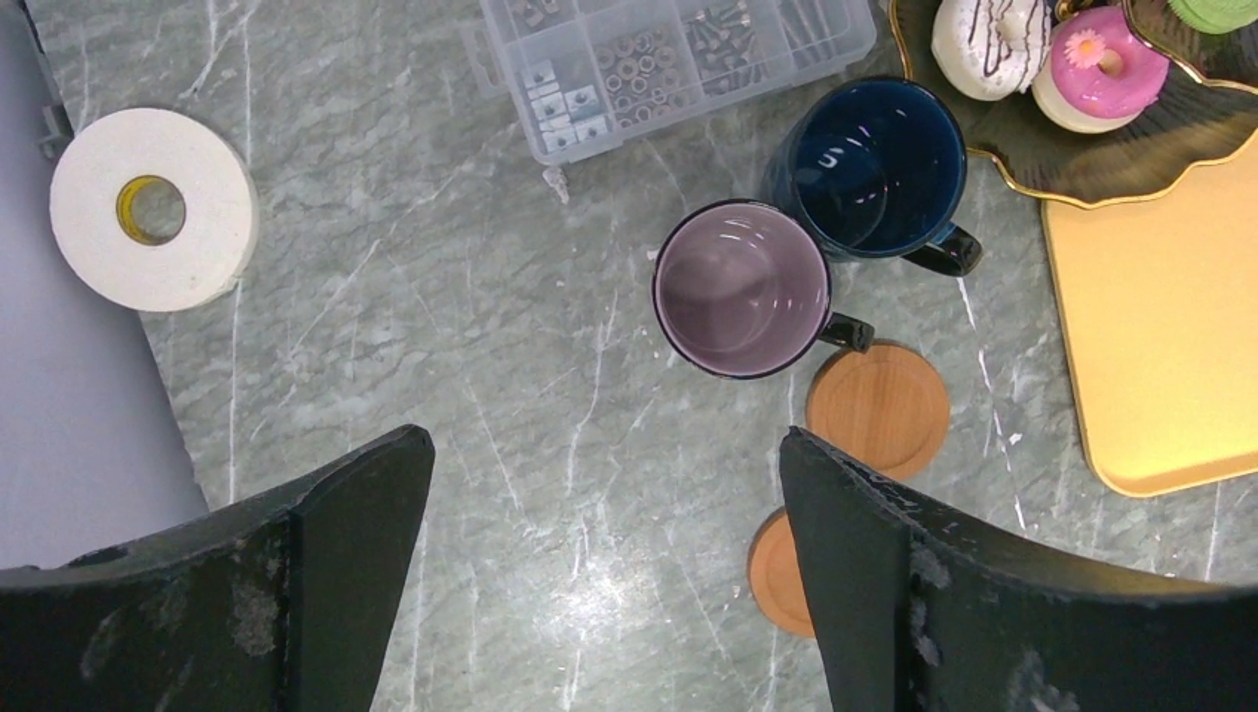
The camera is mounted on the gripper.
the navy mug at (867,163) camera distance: 38.7 cm
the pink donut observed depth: 35.8 cm
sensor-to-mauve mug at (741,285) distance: 39.8 cm
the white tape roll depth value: 38.1 cm
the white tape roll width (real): 12.3 cm
